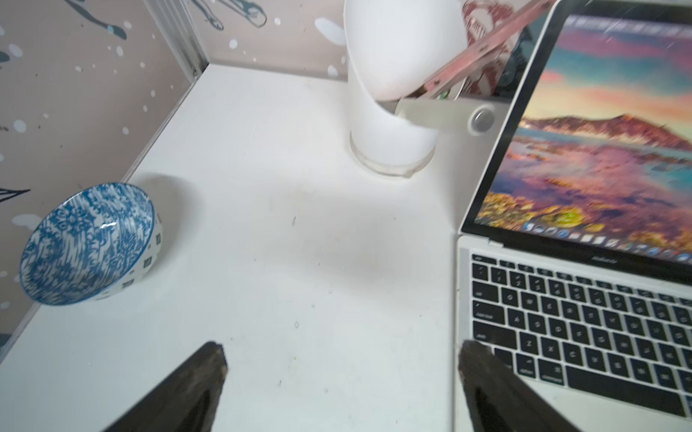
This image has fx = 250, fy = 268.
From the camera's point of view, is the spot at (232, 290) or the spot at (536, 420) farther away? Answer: the spot at (232, 290)
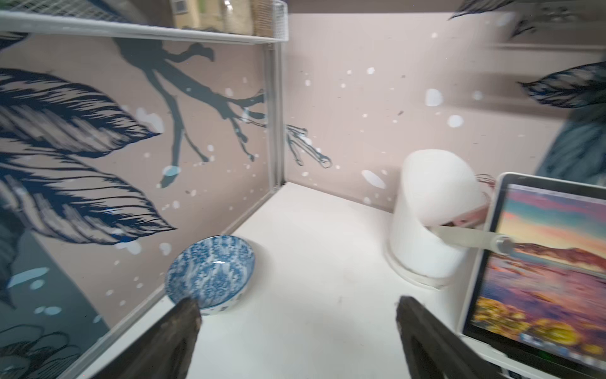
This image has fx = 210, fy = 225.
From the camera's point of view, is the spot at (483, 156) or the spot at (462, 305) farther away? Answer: the spot at (483, 156)
